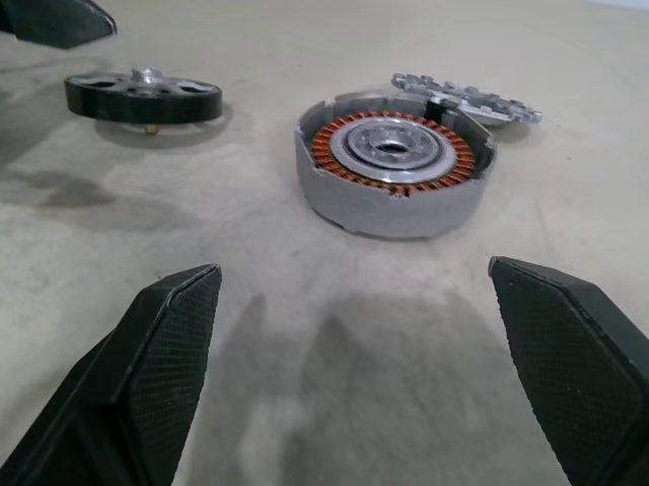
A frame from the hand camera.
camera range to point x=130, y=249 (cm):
17.0
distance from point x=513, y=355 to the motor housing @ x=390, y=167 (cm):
10.6
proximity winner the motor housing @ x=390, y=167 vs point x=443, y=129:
motor housing @ x=390, y=167
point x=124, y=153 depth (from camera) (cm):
22.2
